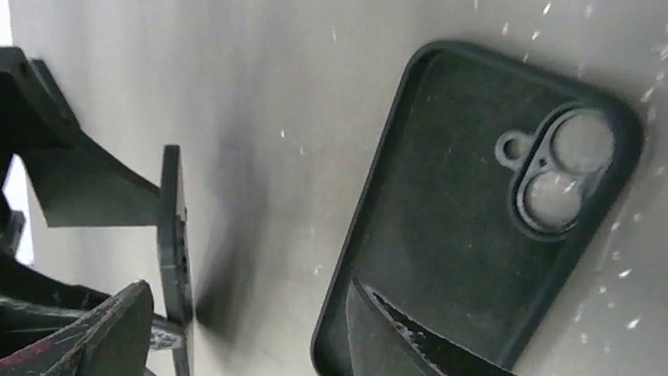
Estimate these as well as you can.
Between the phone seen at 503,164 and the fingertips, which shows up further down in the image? the fingertips
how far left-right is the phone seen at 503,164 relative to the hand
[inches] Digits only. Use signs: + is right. 3.1
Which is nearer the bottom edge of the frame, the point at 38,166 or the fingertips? the fingertips
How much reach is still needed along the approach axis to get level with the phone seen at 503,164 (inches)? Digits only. 1.5
